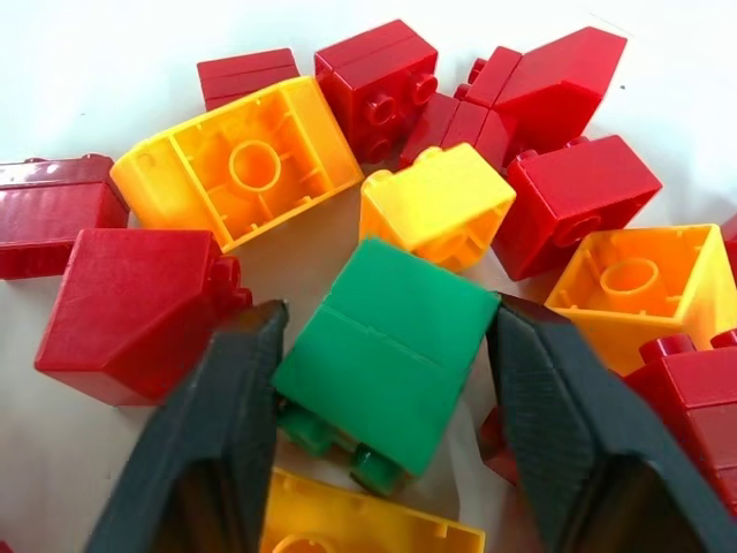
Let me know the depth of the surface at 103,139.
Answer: 149 mm
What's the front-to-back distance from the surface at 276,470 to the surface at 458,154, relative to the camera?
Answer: 21 mm
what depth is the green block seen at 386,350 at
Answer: 88 mm
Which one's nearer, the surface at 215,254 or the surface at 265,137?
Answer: the surface at 215,254
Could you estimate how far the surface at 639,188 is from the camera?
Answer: 114 mm
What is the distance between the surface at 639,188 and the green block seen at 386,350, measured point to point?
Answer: 80 mm
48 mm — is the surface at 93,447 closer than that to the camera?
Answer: no
